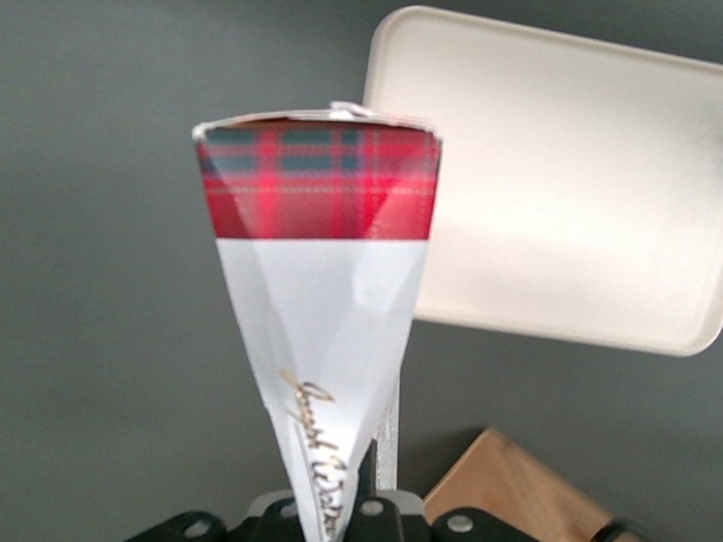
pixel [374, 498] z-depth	11.8 cm
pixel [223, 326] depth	51.9 cm
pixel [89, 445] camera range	54.3 cm
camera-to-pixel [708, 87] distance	48.1 cm
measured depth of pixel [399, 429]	54.7 cm
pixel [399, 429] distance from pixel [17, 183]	42.2 cm
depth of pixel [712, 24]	47.0 cm
